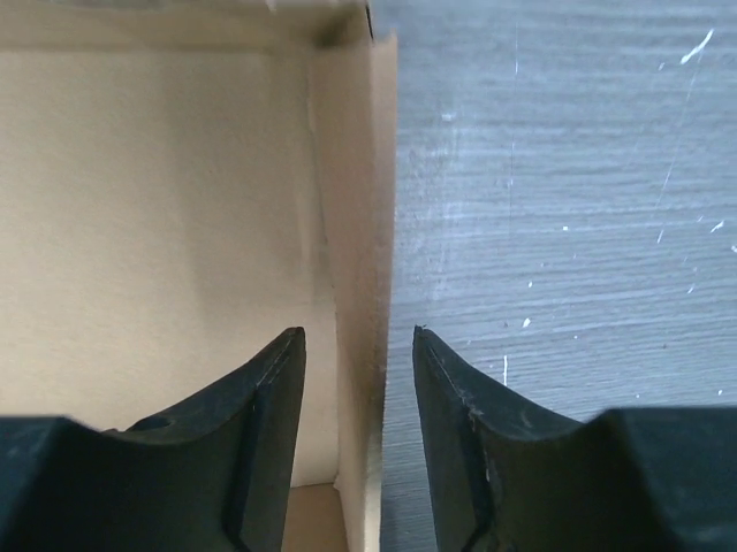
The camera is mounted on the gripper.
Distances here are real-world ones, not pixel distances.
Could you work out the distance between the point at [320, 189] and the point at [234, 519]?
Answer: Roughly 106mm.
Tell me the distance from the viewpoint to the point at [537, 44].
Answer: Roughly 143mm.
Give me the depth of the point at [352, 179].
Answer: Roughly 128mm.
Determine whether the point at [213, 259] is located at a distance greater than 120mm from the camera.
Answer: Yes.
Distance of the point at [697, 248] from the lens?
Answer: Roughly 187mm.
